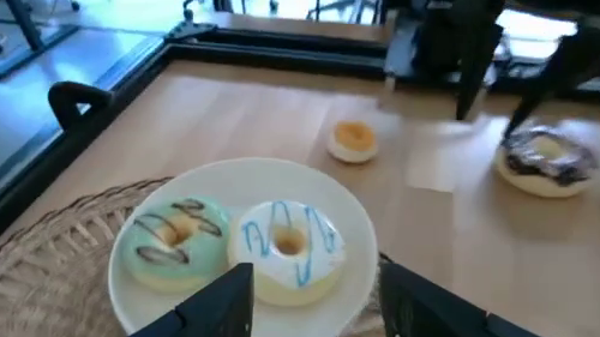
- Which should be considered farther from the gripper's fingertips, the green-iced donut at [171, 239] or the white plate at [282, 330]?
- the green-iced donut
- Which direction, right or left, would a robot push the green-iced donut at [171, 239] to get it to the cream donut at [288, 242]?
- right
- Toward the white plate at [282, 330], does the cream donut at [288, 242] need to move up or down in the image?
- down
